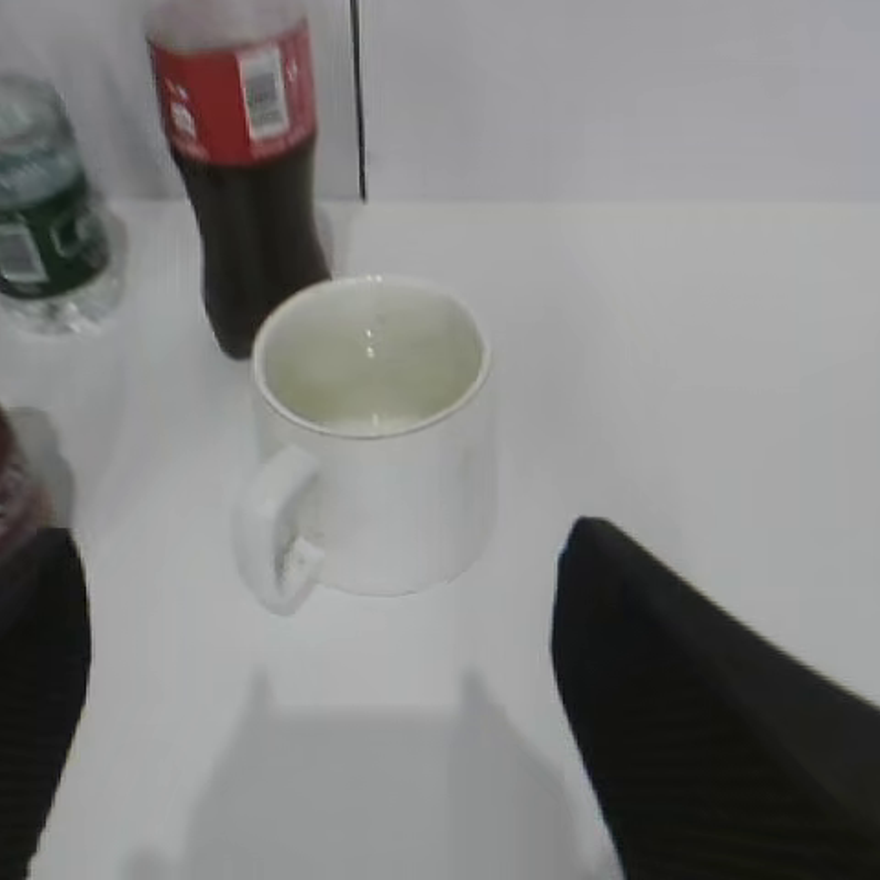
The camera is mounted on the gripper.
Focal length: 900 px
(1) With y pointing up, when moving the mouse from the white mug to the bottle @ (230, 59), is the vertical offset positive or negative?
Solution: positive
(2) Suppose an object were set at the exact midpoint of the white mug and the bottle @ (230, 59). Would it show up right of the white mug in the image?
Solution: no
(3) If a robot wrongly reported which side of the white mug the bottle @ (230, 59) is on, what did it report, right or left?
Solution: right
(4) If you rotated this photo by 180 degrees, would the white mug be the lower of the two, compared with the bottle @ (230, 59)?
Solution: no
